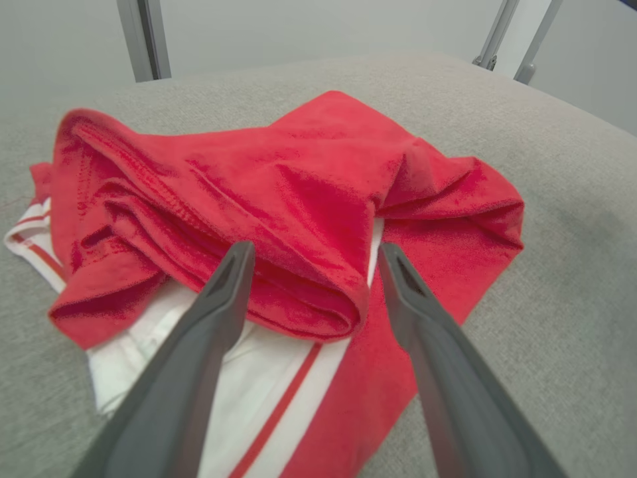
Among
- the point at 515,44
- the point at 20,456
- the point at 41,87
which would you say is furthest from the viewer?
the point at 515,44

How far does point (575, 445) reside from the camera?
0.131m

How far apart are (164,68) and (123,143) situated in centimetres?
55.9

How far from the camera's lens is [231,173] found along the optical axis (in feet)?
0.432

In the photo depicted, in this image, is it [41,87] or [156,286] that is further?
[41,87]

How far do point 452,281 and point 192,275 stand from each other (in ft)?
0.419

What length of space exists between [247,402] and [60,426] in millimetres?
63

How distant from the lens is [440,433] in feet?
0.201

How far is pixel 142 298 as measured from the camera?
12.3cm

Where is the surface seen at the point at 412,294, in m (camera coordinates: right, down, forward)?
(0.024, 0.014, 0.082)

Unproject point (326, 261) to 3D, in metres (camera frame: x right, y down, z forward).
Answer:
(0.003, 0.008, 0.114)

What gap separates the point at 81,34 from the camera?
1.560 ft

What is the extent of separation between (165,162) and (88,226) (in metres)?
0.037

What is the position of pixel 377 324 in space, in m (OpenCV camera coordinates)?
(0.026, 0.037, 0.141)

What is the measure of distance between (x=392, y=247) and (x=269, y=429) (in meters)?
0.075

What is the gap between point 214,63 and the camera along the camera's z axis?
618 mm

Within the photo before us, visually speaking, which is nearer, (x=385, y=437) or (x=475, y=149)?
(x=385, y=437)

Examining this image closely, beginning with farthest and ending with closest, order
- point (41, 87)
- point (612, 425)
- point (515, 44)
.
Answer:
point (515, 44), point (41, 87), point (612, 425)

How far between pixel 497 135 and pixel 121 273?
33.0 cm

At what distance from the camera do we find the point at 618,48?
72.7 cm

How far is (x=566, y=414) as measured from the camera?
0.458 feet

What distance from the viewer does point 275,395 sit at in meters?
0.119

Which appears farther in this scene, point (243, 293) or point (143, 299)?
point (143, 299)
